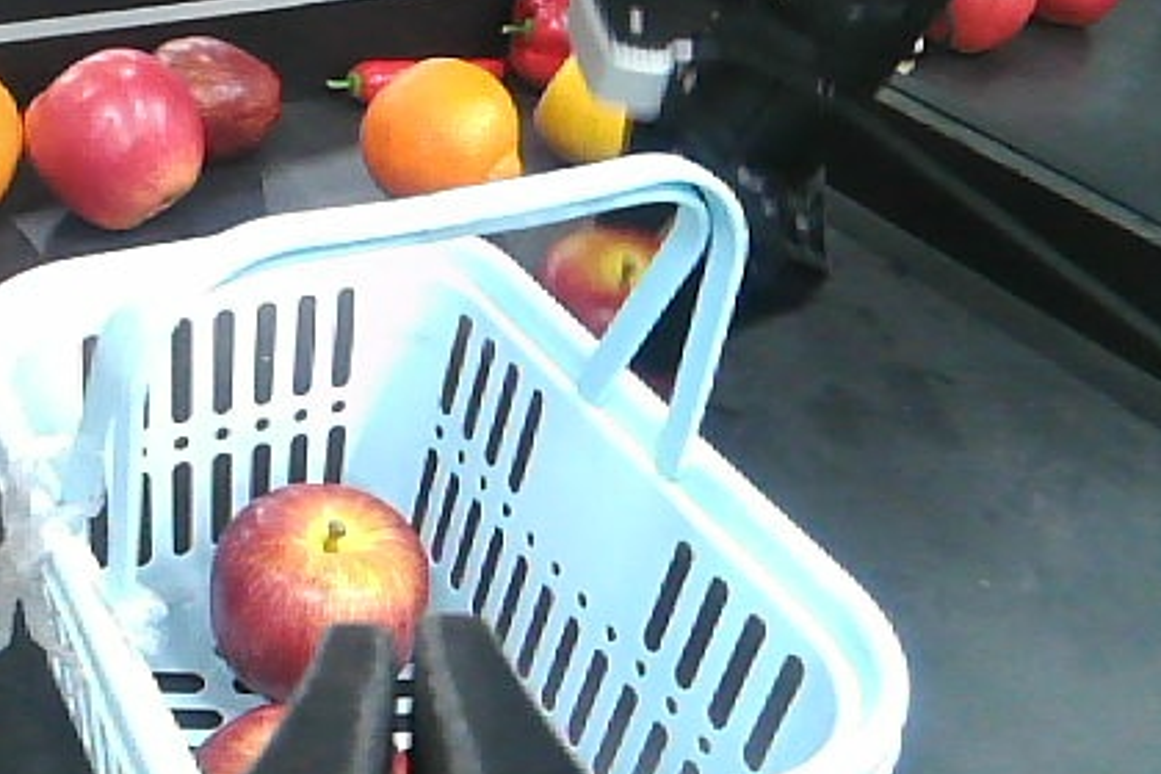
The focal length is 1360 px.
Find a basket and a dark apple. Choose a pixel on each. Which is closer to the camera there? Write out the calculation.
Basket: pixel (371, 346), depth ~ 52.0 cm
Dark apple: pixel (316, 554), depth ~ 47.1 cm
Depths: 47.1 < 52.0
Answer: dark apple
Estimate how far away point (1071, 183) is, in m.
0.790
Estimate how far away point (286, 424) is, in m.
0.524
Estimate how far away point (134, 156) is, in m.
0.714
